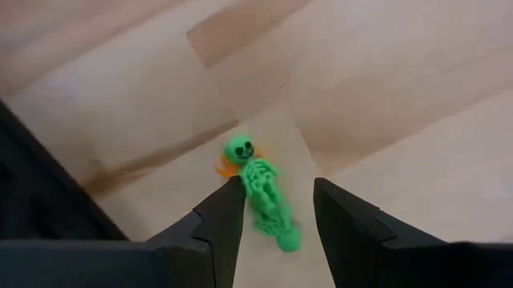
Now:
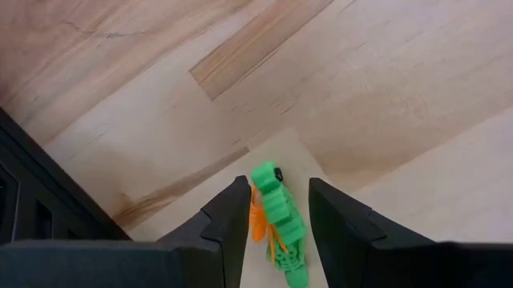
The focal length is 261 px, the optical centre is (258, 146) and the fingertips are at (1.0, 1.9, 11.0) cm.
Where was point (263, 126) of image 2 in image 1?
[256, 99]
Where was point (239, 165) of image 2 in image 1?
[227, 137]
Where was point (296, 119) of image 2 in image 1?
[290, 96]
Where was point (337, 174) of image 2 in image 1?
[322, 154]
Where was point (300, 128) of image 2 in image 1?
[293, 105]
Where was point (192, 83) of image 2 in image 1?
[188, 47]
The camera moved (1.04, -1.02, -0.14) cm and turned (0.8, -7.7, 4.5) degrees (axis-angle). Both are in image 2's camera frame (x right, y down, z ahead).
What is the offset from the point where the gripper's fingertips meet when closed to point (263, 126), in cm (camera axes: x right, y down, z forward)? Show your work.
Same point in image 1: (256, 99)
Lens distortion: small
Without the rotation = (256, 99) rotated by (-0.8, 7.7, -4.5) degrees = (288, 101)
Disparity in x = 288 − 263 = 25 px
Pixels from centre = 288 − 258 = 30 px
Depth = (focal length × move right − pixels from centre × move ahead) ÷ disparity = (261 × 1.04 − 30 × (-0.14)) ÷ 25 = (271.44 − (-4.2)) ÷ 25 = 275.64 ÷ 25 = 11.0 cm
Right of the camera = (x − centre x) × depth ÷ focal length = (263 − 258) × 11.0 ÷ 261 = 0.2 cm
Down from the camera = (y − centre y) × depth ÷ focal length = (126 − 146) × 11.0 ÷ 261 = -0.8 cm
From the fingertips = (right, down, depth) − fingertips = (0.2, -0.8, 11.0) − (1.0, 1.9, 11.0) = (-0.8, -2.7, 0.0) cm
Is that point where the fingertips would close? no
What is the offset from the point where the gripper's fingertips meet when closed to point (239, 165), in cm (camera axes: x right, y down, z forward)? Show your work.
Same point in image 1: (227, 137)
Lens distortion: small
Without the rotation = (227, 137) rotated by (-0.8, 7.7, -4.5) degrees = (262, 142)
Disparity in x = 262 − 239 = 23 px
Pixels from centre = 262 − 258 = 4 px
Depth = (focal length × move right − pixels from centre × move ahead) ÷ disparity = (261 × 1.04 − 4 × (-0.14)) ÷ 23 = (271.44 − (-0.56)) ÷ 23 = 272 ÷ 23 = 11.8 cm
Right of the camera = (x − centre x) × depth ÷ focal length = (239 − 258) × 11.8 ÷ 261 = -0.9 cm
Down from the camera = (y − centre y) × depth ÷ focal length = (165 − 146) × 11.8 ÷ 261 = 0.9 cm
From the fingertips = (right, down, depth) − fingertips = (-0.9, 0.9, 11.8) − (1.0, 1.9, 11.0) = (-1.9, -1.0, 0.8) cm
Is that point where the fingertips would close? maybe
